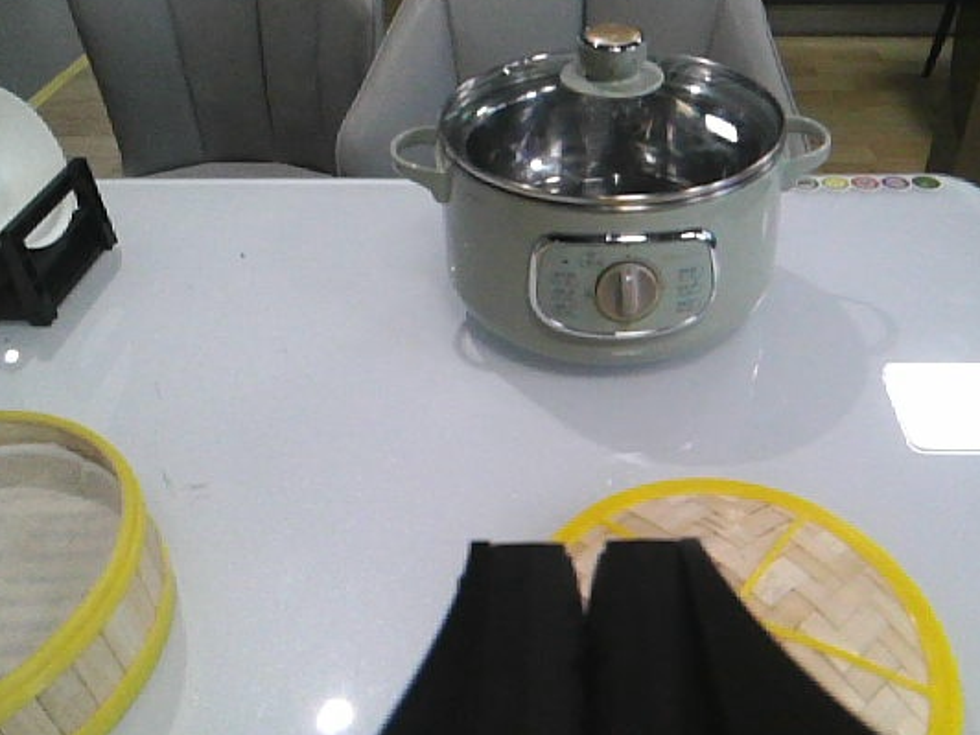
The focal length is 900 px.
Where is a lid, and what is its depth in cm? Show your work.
Position in the image: (605, 126)
Edges: (450, 101), (782, 131)
Span in the image = sqrt((782 - 450)^2 + (131 - 101)^2) = 333 px
True span ≈ 23.0 cm
Distance = focal length * true span / span in the image = 900 * 23.0 / 333 = 62.2 cm
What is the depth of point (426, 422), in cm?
60.3
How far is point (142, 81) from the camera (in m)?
1.39
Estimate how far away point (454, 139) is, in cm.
60.1
